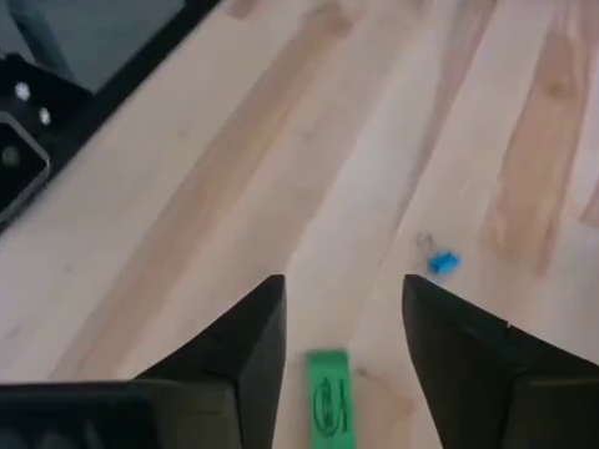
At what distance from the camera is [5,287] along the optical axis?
8.08 inches

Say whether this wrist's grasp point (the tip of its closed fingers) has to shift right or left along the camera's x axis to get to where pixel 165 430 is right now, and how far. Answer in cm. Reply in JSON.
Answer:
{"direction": "left", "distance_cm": 2.6}

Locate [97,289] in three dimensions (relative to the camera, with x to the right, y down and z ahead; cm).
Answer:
(-10.2, 3.3, 20.7)

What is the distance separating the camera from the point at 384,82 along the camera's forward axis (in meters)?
0.277

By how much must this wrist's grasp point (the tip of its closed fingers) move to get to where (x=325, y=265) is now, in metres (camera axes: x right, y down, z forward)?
(-0.001, 0.004, 0.110)

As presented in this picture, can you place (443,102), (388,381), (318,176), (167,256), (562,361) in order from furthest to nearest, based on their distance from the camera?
1. (443,102)
2. (318,176)
3. (167,256)
4. (388,381)
5. (562,361)

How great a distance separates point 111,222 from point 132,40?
0.137 meters

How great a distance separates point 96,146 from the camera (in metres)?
0.243

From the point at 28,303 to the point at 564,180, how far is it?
0.314 m

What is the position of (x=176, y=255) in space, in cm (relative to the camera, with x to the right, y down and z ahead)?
(-6.5, 1.6, 21.7)

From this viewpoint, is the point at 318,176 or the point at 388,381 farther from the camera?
the point at 318,176

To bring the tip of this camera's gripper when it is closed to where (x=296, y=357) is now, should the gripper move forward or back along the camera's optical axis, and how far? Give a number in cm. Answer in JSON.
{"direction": "forward", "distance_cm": 8.9}

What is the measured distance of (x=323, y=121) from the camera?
0.852 ft

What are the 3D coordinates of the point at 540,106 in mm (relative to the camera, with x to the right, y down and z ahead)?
(170, -83, 275)

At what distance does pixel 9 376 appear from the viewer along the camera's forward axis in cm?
18.9

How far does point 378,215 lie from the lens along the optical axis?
23.3cm

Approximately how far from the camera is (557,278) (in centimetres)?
22.2

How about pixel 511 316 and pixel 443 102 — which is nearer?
pixel 511 316

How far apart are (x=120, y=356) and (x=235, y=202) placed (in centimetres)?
9.7

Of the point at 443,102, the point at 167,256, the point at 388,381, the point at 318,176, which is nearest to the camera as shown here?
the point at 388,381

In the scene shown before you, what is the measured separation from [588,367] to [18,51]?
1.103ft

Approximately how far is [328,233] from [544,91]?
197 millimetres

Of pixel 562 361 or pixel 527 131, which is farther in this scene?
pixel 527 131

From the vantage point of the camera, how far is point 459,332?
74 mm

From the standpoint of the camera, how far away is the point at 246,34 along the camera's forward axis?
0.289 meters

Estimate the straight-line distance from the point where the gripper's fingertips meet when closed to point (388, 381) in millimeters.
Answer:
108

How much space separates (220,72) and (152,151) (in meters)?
0.073
